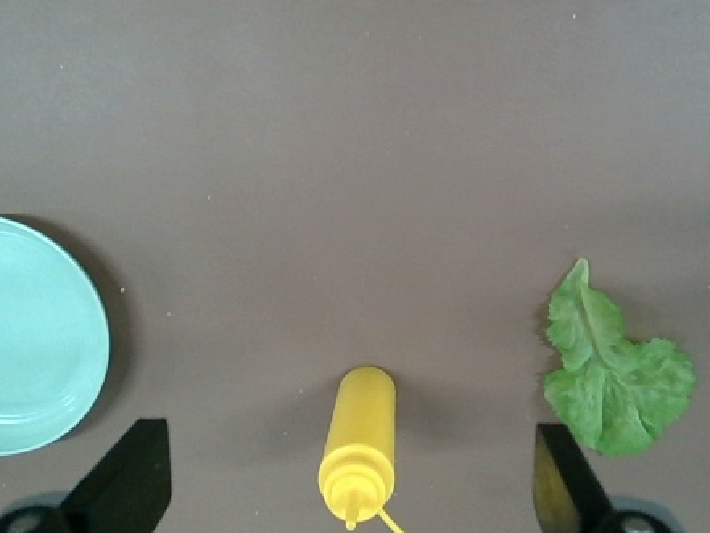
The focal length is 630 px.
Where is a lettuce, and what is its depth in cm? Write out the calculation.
Location: (614, 369)
Endpoints: (547, 319), (665, 427)
Size in the image = sqrt((665 - 547)^2 + (427 - 319)^2) = 160 px
Real size: about 13.6 cm
Depth = focal length * real size / size in the image = 630 * 13.6 / 160 = 53.5 cm
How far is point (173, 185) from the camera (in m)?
0.49
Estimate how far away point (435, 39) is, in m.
0.48
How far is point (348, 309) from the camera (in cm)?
50.8
